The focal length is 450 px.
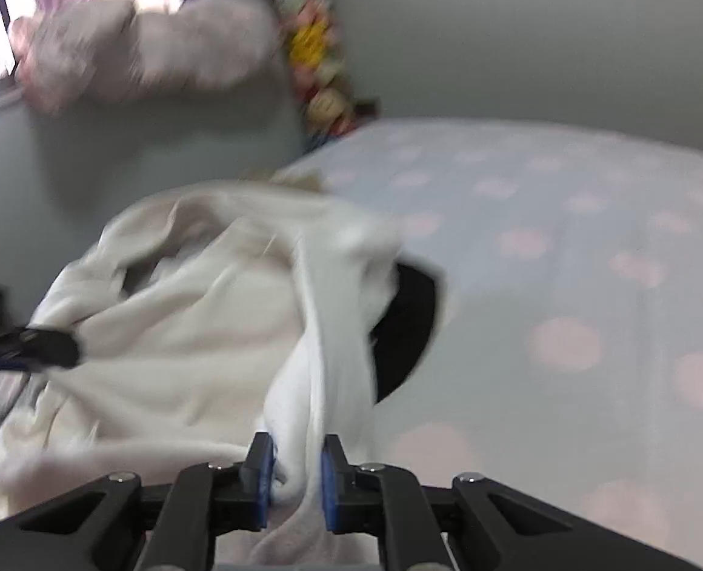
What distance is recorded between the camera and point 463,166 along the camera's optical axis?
818mm

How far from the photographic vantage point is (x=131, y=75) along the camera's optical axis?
119.3cm

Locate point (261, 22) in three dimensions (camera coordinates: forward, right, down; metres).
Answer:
(1.606, -0.333, -1.098)

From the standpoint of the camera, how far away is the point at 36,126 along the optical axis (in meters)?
1.078

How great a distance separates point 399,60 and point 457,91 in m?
0.306

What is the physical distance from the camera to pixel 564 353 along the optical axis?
37.1cm

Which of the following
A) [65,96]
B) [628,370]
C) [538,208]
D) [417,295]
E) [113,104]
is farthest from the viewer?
[113,104]

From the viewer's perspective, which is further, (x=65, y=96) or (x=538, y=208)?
(x=65, y=96)

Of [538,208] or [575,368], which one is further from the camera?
[538,208]

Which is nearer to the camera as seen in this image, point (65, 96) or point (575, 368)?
point (575, 368)

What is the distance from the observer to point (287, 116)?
81.37 inches

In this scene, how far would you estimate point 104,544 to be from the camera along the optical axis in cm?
5.5

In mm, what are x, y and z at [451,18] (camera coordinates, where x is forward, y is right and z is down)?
(1653, 455, -1145)

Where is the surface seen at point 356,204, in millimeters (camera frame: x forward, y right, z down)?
(730, 9, -132)

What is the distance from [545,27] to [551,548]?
1.939 metres

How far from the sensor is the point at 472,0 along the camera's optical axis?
61.52 inches

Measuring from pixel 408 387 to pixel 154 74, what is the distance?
1378mm

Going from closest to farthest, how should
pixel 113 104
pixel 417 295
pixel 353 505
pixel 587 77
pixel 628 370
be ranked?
1. pixel 353 505
2. pixel 628 370
3. pixel 417 295
4. pixel 113 104
5. pixel 587 77

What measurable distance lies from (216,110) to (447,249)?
4.868ft

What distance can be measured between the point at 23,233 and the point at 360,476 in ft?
4.739

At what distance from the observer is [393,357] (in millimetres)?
390

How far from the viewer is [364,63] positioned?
1.983 meters

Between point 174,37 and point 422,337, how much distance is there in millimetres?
1465
